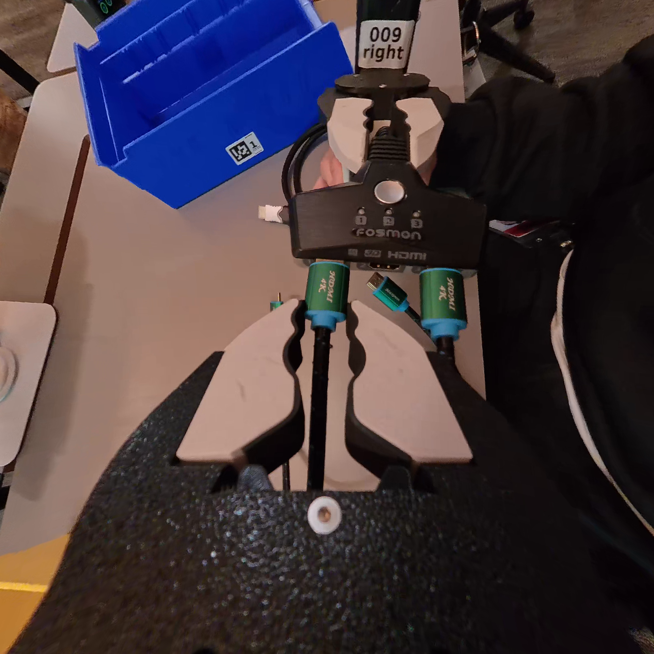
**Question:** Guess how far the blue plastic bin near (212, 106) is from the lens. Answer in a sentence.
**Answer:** From the viewpoint of this photo, the blue plastic bin near (212, 106) is 11.2 in away.

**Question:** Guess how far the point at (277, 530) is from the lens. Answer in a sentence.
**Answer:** From the viewpoint of this photo, the point at (277, 530) is 1.8 in away.

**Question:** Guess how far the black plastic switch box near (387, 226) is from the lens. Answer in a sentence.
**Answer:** From the viewpoint of this photo, the black plastic switch box near (387, 226) is 5.2 in away.

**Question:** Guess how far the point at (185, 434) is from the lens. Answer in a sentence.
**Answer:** From the viewpoint of this photo, the point at (185, 434) is 2.6 in away.

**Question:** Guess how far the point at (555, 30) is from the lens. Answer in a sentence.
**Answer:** From the viewpoint of this photo, the point at (555, 30) is 43.5 in away.

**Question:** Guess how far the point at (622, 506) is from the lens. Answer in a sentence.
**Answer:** From the viewpoint of this photo, the point at (622, 506) is 10.1 in away.

